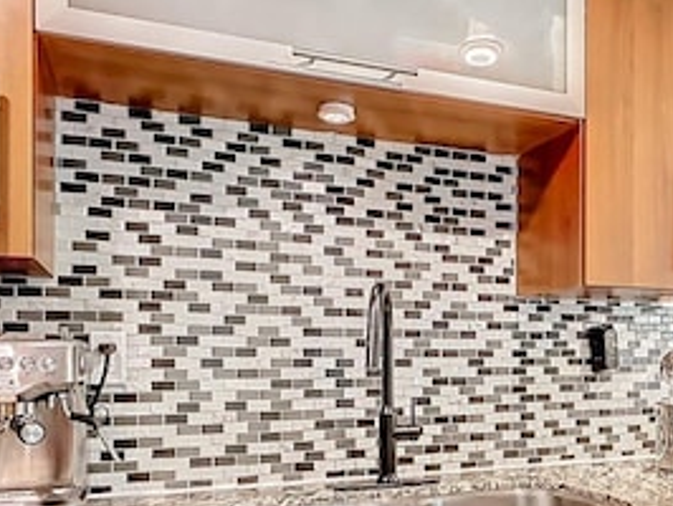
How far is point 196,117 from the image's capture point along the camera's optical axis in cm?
179

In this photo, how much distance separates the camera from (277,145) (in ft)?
5.98

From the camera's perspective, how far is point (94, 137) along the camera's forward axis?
1.72 m

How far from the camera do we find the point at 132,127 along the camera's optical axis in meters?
1.75

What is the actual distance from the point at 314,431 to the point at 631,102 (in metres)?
1.08

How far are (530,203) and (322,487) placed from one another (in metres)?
0.89

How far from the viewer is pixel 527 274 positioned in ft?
6.23

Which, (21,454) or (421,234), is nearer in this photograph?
(21,454)

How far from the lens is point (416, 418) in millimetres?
1805

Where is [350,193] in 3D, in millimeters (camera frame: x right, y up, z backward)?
(46, 134, -1857)

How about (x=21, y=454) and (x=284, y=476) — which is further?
(x=284, y=476)

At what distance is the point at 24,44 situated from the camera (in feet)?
4.58

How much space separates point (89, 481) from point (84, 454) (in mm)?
143

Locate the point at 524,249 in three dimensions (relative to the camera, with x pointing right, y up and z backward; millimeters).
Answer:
(503, 6, -1923)

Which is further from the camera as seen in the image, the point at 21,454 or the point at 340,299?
the point at 340,299

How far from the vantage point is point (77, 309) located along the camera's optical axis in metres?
1.65

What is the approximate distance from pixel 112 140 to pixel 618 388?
143cm

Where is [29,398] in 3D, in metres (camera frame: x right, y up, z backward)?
(-0.49, -0.25, -1.28)

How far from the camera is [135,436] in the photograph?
1630mm

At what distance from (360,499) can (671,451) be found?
903 millimetres

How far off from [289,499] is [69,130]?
900mm
